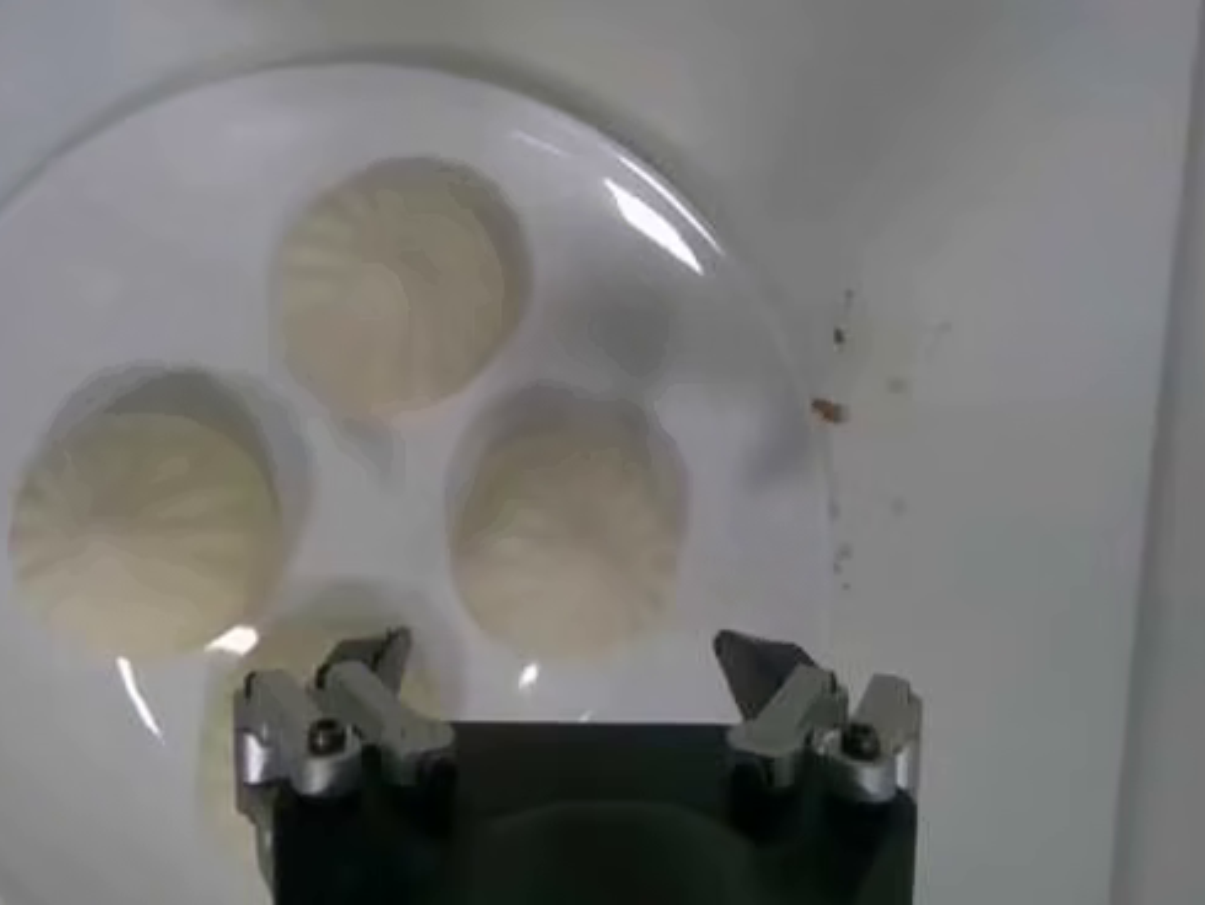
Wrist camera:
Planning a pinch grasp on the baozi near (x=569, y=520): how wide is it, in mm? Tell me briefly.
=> Side to side, the width of the baozi near (x=569, y=520) is about 82 millimetres.
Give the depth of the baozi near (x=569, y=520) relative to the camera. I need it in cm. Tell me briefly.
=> The camera sees the baozi near (x=569, y=520) at a depth of 29.3 centimetres.
